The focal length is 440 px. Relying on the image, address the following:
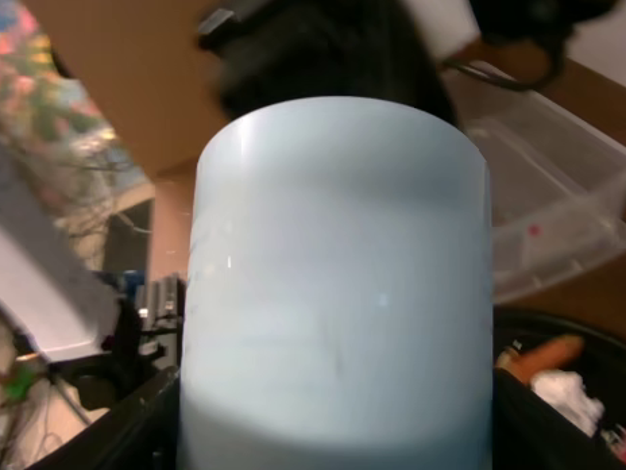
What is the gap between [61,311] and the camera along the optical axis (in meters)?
0.36

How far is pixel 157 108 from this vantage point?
2.718ft

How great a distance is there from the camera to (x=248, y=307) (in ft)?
0.24

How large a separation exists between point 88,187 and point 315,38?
271.3cm

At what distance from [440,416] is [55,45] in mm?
858

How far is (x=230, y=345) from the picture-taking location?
75 mm

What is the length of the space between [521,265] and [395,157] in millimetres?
447

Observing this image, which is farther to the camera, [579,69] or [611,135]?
[579,69]

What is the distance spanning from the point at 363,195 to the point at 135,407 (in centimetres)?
5.2

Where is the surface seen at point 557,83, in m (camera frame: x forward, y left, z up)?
(0.724, -0.416, 0.257)

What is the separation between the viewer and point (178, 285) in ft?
2.12

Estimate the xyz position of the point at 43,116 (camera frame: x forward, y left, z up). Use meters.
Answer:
(2.230, 1.361, 0.599)

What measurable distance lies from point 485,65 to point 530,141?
131mm

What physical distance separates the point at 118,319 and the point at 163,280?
0.23 metres

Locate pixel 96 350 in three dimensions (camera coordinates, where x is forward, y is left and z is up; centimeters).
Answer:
(39.5, 19.3, -10.3)

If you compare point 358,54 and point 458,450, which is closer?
point 458,450

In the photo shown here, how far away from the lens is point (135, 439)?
7.2 cm

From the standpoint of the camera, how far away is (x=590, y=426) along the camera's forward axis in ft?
1.19

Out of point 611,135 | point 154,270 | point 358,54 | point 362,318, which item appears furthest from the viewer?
point 154,270

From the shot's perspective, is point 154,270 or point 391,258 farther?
point 154,270

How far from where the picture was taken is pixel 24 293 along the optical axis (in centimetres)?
34.6

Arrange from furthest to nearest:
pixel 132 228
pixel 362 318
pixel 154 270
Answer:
pixel 132 228
pixel 154 270
pixel 362 318

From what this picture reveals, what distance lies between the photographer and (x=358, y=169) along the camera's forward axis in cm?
7.4
